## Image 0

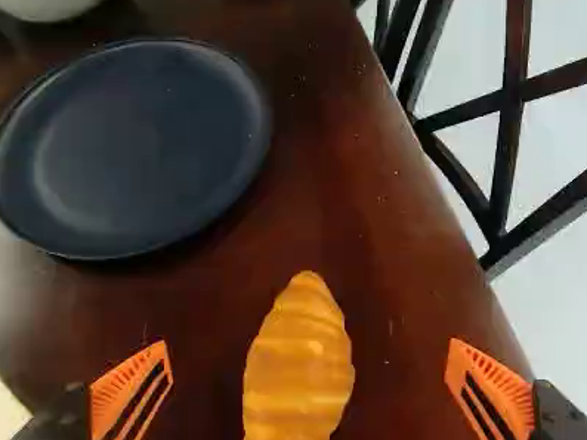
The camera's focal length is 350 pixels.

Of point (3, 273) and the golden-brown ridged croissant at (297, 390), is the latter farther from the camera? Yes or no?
no
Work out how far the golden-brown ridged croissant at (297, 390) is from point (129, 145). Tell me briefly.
Around 277 mm.
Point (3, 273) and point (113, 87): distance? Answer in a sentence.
It comes to 210 mm.
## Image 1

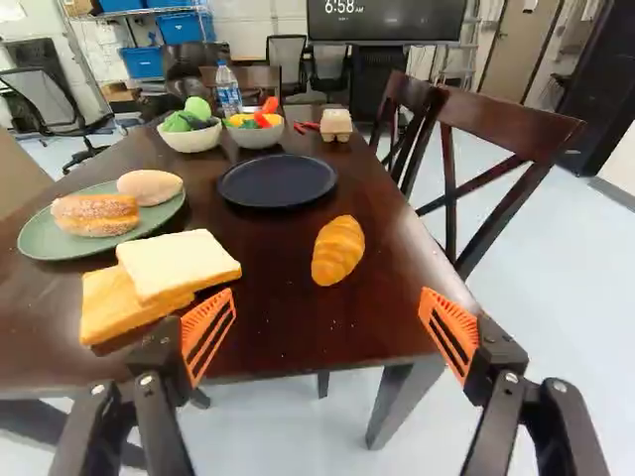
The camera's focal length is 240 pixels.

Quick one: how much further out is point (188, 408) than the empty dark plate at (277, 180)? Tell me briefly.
Approximately 264 mm.
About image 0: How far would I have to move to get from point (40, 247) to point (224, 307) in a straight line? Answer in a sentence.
My estimate is 152 mm.
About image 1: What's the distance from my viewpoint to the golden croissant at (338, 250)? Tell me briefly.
Roughly 305 mm from the viewpoint.
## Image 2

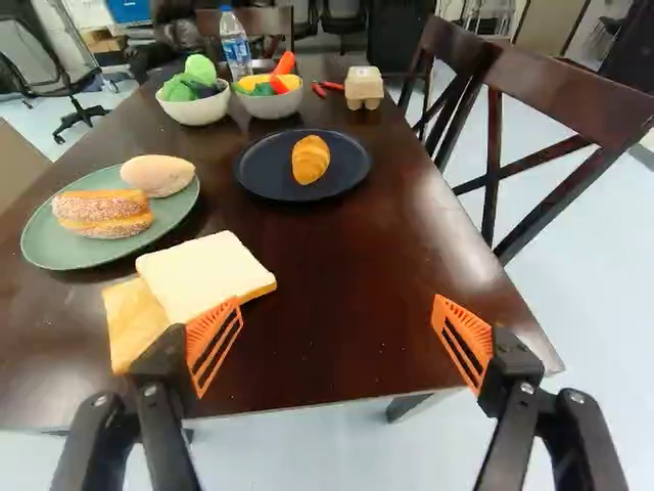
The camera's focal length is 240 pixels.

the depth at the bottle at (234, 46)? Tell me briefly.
About 534 mm from the camera.
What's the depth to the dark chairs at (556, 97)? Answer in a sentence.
The dark chairs at (556, 97) sit about 400 mm away.
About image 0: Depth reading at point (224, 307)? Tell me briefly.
260 mm, roughly.
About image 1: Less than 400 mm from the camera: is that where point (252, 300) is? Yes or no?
yes
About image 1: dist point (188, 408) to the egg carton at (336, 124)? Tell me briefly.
Straight line: 1042 mm.
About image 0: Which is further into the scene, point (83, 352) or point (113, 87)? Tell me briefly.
Probably point (113, 87).
